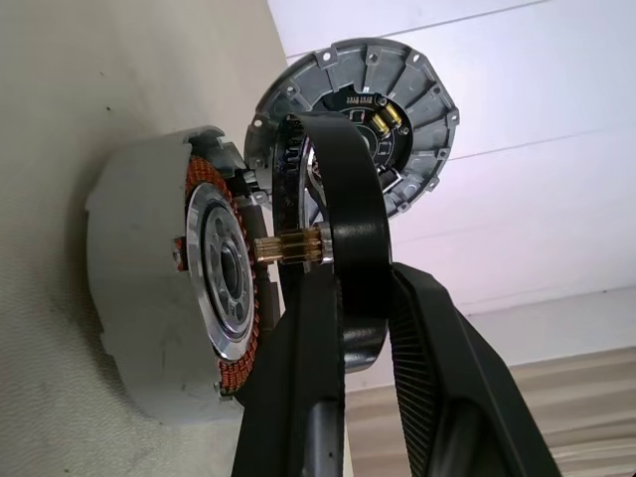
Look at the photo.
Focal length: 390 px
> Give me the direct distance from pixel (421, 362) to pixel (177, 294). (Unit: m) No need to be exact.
Roughly 0.06 meters.
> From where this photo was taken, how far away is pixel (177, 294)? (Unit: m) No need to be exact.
0.09 meters, roughly.
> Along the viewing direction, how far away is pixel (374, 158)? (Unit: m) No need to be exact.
Roughly 0.17 meters.
